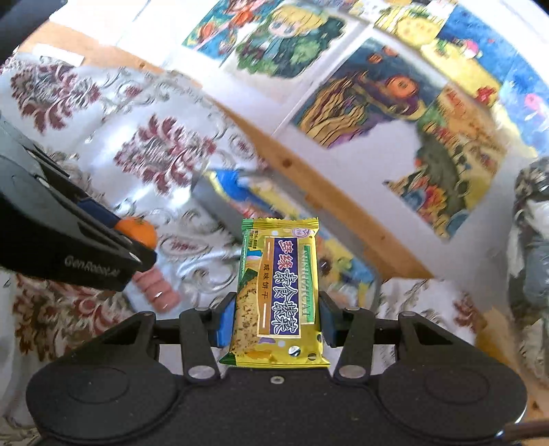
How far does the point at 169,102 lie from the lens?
43.2 centimetres

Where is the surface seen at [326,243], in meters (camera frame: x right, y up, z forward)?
(0.107, -0.015, 0.561)

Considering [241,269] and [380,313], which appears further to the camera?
[380,313]

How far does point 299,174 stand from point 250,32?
532 mm

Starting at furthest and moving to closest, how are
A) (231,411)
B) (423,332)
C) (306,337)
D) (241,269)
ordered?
(241,269) → (306,337) → (423,332) → (231,411)

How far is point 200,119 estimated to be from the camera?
46.9cm

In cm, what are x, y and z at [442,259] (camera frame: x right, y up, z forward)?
(44.1, -6.1, 58.6)

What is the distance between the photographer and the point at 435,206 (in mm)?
576

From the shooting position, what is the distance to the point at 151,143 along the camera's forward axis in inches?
15.20

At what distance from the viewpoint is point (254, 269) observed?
0.484 ft

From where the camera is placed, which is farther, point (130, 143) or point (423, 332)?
point (130, 143)

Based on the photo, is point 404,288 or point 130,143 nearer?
point 130,143

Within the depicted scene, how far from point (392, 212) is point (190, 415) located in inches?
25.93

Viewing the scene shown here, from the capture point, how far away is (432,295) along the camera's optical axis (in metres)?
0.42

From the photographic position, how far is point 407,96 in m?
0.55

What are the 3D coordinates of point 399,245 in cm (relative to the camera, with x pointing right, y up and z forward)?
(28.6, -2.1, 55.3)

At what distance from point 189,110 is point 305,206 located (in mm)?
340

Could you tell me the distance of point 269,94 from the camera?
65.2cm

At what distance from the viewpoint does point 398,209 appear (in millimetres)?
606

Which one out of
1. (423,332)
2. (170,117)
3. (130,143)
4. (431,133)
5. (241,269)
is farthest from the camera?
(431,133)

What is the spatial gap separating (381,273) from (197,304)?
442mm

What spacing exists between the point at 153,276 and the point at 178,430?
0.849 ft

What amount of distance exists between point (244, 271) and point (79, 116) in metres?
0.42
